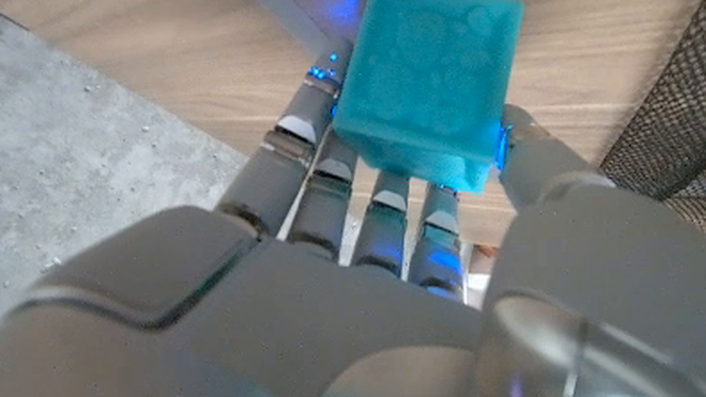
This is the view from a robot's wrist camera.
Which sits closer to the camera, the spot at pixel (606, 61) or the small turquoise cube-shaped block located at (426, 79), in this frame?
small turquoise cube-shaped block located at (426, 79)
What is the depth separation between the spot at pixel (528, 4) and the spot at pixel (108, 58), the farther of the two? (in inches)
6.5
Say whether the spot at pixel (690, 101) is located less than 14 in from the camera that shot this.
Yep.
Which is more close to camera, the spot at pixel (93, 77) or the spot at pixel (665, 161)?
spot at pixel (665, 161)
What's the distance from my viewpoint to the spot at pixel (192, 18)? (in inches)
8.5
